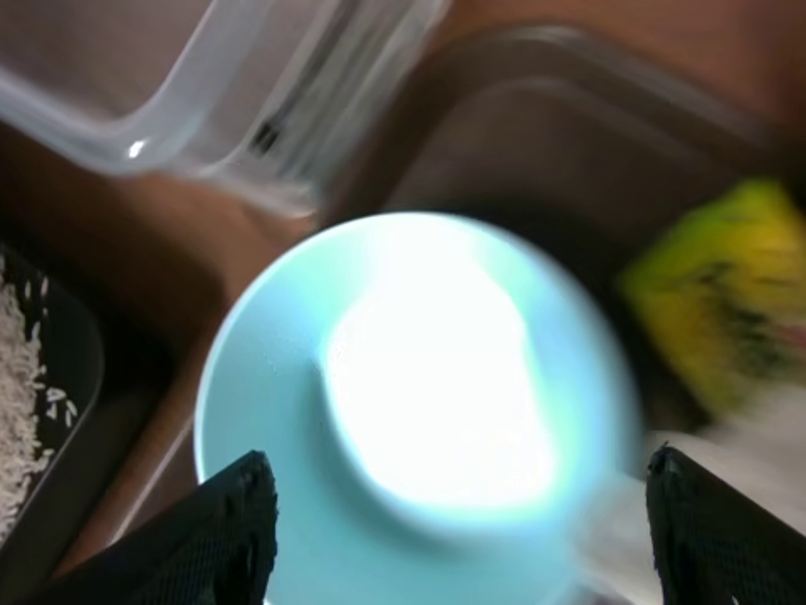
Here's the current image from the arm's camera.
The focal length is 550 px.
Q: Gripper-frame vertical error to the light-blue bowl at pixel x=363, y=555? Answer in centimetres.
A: The gripper should go 8.5 centimetres down.
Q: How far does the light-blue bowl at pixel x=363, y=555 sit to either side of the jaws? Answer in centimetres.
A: Close to 3.0 centimetres left.
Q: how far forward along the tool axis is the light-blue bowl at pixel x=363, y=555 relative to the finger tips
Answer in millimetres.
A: 61 millimetres forward.
